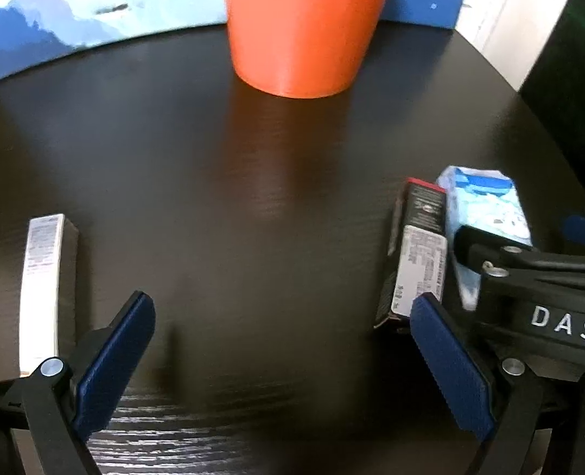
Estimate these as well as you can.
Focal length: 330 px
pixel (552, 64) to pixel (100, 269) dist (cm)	46
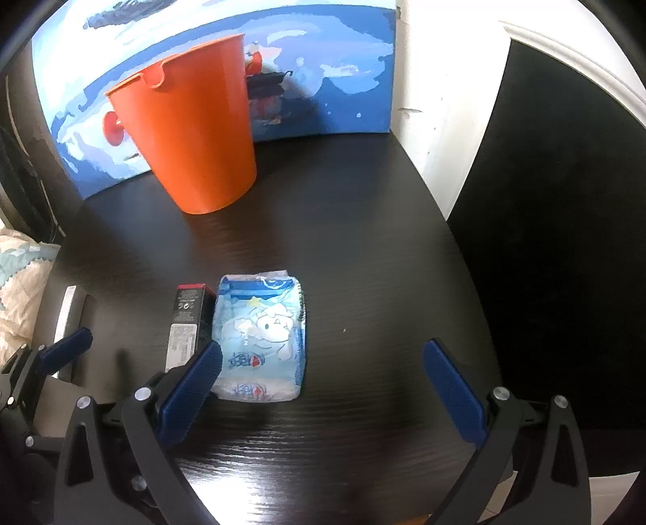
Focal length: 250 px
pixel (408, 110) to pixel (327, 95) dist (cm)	14
